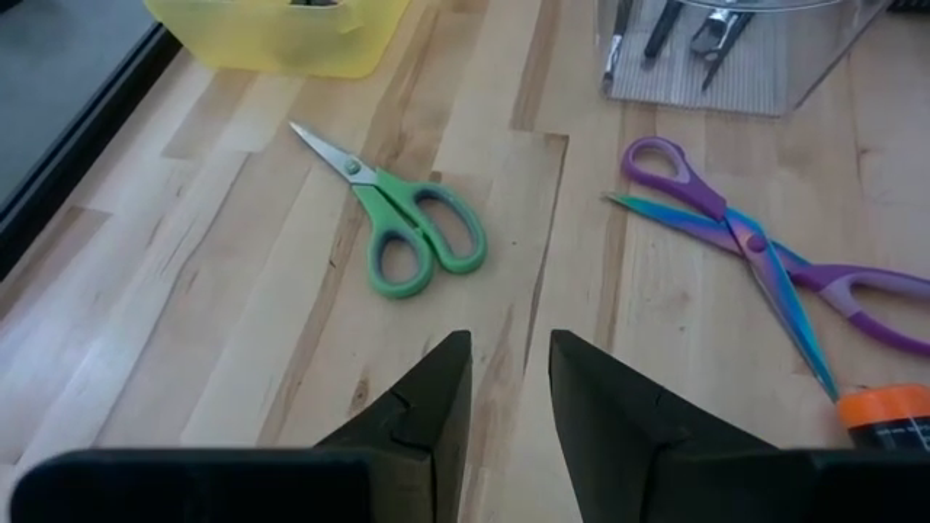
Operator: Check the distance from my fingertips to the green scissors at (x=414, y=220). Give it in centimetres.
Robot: 19.4
